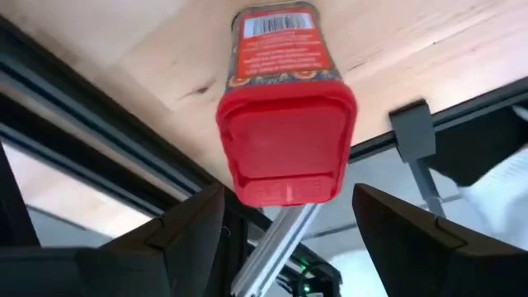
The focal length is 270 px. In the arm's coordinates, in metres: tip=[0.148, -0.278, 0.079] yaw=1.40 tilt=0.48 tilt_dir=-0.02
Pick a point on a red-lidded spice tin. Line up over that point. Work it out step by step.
Red-lidded spice tin: at (285, 124)
Where the gripper would land: (288, 181)
Error right in the picture ≈ -0.002 m
Error up in the picture ≈ 0.032 m
Picture right, in the arm's axes = (cos(yaw), sin(yaw)) = (cos(1.40), sin(1.40)) = (0.170, 0.985)
Picture up, in the arm's axes = (-sin(yaw), cos(yaw)) = (-0.985, 0.170)
Move = error right * picture right + error up * picture up = -0.002 * (0.170, 0.985) + 0.032 * (-0.985, 0.170) = (-0.032, 0.003) m
Goal = tip + move = (0.148, -0.278) + (-0.032, 0.003) = (0.116, -0.275) m
Length of the move = sqrt((-0.032)^2 + 0.003^2) = 0.032 m
Lined up before the move (within 0.02 m)? 0.032 >= 0.02, so no
